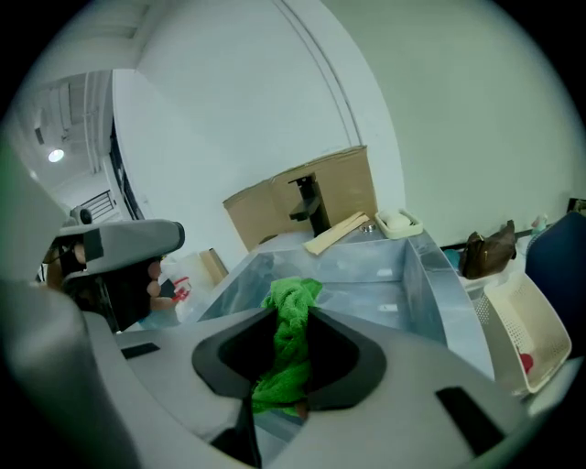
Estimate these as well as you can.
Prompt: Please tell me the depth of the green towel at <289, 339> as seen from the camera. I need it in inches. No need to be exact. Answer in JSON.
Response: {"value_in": 4}

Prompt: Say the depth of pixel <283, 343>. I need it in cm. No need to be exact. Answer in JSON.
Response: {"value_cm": 9}

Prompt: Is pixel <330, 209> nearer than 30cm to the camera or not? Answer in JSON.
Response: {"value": false}

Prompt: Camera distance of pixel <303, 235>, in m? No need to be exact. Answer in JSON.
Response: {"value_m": 0.44}

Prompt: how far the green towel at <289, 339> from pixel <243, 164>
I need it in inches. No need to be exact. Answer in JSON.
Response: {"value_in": 22}

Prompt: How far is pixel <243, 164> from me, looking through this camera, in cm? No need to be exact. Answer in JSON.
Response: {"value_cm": 48}

